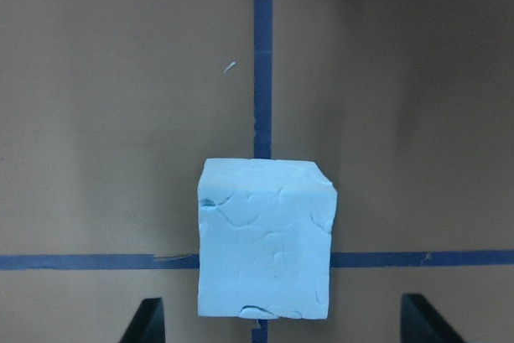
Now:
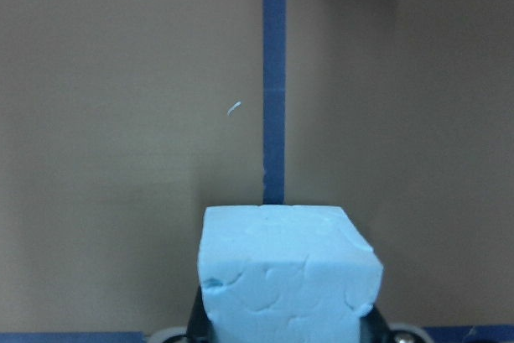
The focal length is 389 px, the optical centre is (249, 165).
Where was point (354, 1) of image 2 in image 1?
out of view
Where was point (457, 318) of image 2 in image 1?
[412, 246]
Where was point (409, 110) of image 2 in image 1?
[374, 71]
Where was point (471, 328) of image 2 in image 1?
[427, 254]
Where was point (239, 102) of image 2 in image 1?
[234, 62]
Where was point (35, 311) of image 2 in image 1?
[64, 236]
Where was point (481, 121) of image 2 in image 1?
[433, 81]
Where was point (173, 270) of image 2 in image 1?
[179, 203]
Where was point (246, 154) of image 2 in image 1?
[240, 106]
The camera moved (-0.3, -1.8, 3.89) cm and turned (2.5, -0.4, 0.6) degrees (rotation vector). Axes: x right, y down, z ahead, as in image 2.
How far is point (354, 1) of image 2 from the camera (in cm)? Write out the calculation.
In image 1: out of view, so can't triangulate
Depth by eye ≈ 16.5 cm
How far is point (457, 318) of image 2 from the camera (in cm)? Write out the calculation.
In image 1: (412, 246)
Lens distortion: small
Corrected for the turn = (412, 246) rotated by (-2.5, 0.4, -0.6) degrees = (418, 262)
Disparity in y = 262 - 318 = -56 px
Pixels from centre = 262 - 165 = 97 px
Depth = (focal length × move down - pixels from centre × move ahead) / disparity = (389 × (-1.8) - 97 × 3.89) / (-56) = (-700.2 - 377.33) / (-56) = -1077.53 / (-56) = 19.2 cm
